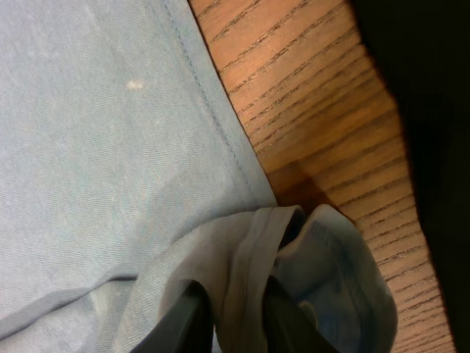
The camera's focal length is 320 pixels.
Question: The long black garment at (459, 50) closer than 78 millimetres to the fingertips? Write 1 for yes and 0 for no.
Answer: 0

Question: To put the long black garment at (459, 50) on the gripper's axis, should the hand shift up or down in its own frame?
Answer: up

